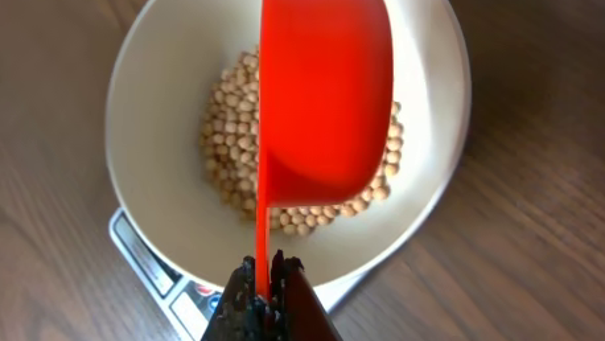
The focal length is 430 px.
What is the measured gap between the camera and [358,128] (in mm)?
96

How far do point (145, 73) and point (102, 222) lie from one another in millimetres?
160

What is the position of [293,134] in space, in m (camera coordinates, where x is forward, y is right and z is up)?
(0.092, -0.002, 0.008)

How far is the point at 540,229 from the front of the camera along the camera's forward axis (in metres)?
0.241

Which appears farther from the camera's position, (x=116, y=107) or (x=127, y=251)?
(x=127, y=251)

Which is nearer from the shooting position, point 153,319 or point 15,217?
point 153,319

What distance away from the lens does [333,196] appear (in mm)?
100

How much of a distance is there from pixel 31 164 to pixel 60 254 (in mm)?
90

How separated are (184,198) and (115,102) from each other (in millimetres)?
63

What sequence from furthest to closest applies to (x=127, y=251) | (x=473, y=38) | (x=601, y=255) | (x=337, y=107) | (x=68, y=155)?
(x=68, y=155) > (x=127, y=251) > (x=473, y=38) > (x=601, y=255) > (x=337, y=107)

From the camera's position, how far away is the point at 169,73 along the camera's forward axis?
232 millimetres

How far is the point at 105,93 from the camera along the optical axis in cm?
34.4

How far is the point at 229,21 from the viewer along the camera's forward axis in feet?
0.785

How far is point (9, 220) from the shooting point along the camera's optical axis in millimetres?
359

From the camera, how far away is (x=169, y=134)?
23.8 centimetres

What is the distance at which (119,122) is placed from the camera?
0.212 metres

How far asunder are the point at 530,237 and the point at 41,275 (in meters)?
0.355

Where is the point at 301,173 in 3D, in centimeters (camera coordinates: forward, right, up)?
(9.5, 0.0, -0.1)

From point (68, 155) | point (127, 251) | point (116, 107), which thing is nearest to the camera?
point (116, 107)

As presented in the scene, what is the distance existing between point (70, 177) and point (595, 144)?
36.3cm

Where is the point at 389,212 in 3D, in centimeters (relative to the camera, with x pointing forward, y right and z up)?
(21.0, 4.0, -1.9)

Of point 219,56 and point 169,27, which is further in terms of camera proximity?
point 219,56

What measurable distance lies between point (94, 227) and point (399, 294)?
0.767 feet
